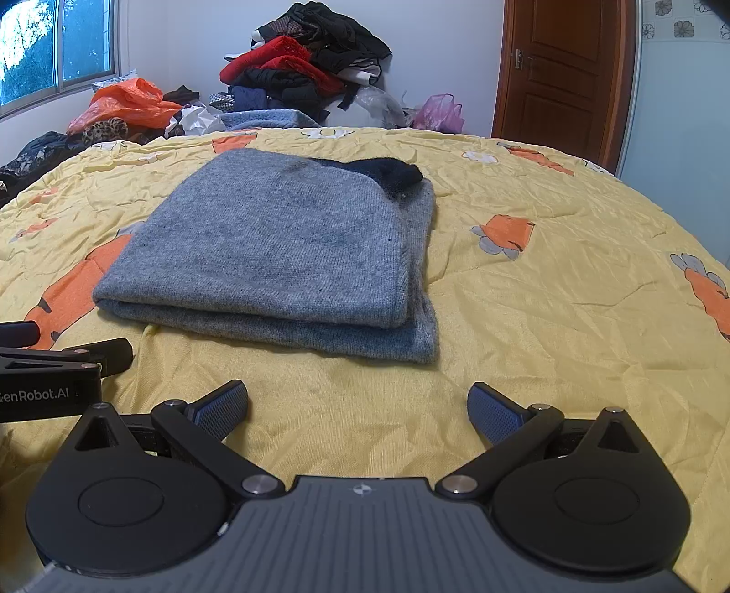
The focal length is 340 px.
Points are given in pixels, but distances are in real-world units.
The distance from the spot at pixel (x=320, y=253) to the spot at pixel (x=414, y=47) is 232.7 cm.
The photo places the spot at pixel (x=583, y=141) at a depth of 179.6 cm.
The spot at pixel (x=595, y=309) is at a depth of 18.9 cm.
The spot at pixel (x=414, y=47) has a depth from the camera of 175.1 cm.
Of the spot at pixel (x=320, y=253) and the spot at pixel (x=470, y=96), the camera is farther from the spot at pixel (x=470, y=96).
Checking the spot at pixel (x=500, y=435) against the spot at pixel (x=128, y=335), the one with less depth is the spot at pixel (x=500, y=435).
